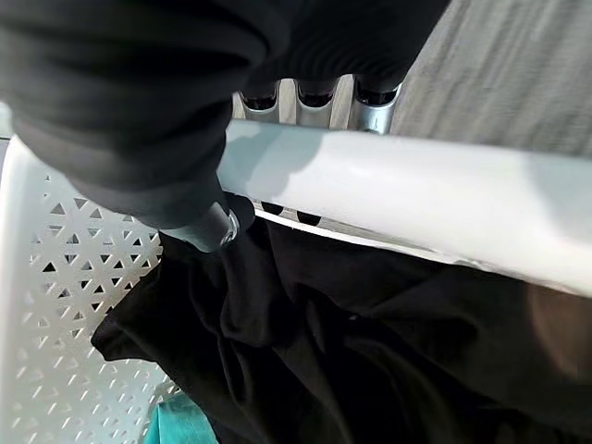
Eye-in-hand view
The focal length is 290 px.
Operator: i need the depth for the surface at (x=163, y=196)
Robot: Maybe 0.062m.
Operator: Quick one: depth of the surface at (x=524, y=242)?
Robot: Around 0.069m.
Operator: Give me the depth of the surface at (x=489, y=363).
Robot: It's about 0.121m away.
